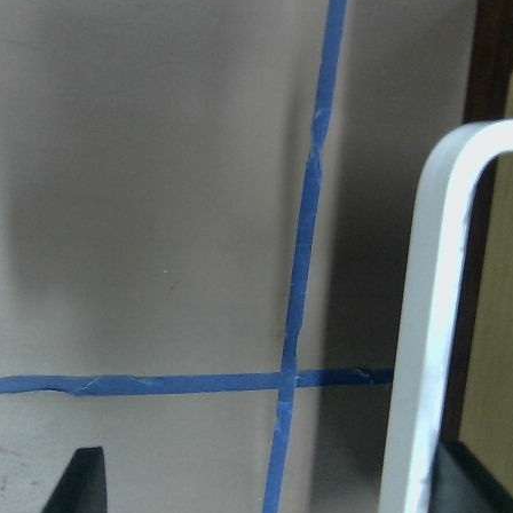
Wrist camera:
- Estimate the left/right move needed to align the gripper with the white handle. (Unit: cm) Format: JSON Use signs: + is right.
- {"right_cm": 6.2}
- Looking down the gripper's axis, how far ahead of the tips is the white handle? (Unit: cm) Format: JSON
- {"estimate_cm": 2.0}
